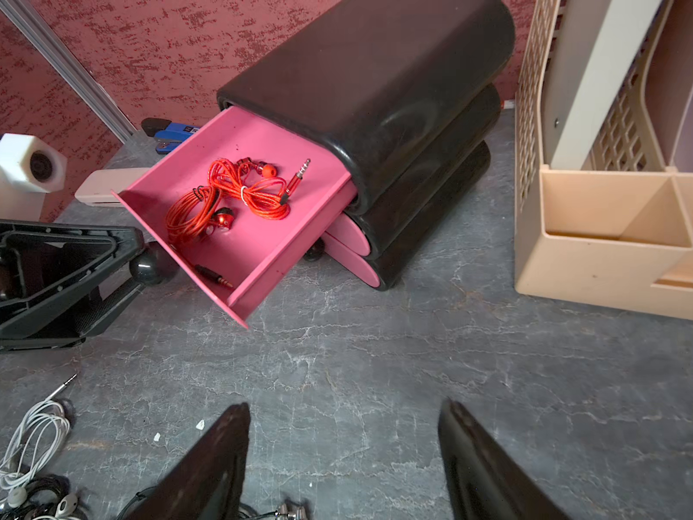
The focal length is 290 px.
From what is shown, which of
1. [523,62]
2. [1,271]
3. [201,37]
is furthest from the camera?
[201,37]

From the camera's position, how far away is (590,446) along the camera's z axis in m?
0.224

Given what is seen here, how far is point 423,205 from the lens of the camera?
0.879 feet

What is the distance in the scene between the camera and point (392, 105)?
197 mm

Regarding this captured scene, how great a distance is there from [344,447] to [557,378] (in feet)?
0.618

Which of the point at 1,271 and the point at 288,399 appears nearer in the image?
the point at 1,271

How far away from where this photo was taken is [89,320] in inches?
8.22

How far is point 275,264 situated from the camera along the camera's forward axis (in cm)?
17.9

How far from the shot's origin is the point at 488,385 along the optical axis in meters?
0.258

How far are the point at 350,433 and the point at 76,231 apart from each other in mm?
250

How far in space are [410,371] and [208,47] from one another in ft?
1.926

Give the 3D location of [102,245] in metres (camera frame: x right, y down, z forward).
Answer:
(-0.159, -0.009, 0.187)

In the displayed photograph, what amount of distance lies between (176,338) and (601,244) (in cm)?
42.2

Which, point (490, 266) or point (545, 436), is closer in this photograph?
point (545, 436)

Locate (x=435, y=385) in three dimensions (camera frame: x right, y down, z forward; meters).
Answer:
(0.080, 0.105, 0.267)

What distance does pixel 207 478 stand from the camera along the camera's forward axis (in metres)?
0.070

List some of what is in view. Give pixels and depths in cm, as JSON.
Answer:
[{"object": "veined grey table", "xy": [379, 361], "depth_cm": 28.8}, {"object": "rounded black cabinet", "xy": [379, 89], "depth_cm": 19.8}]

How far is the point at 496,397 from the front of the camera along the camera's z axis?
25.2 centimetres
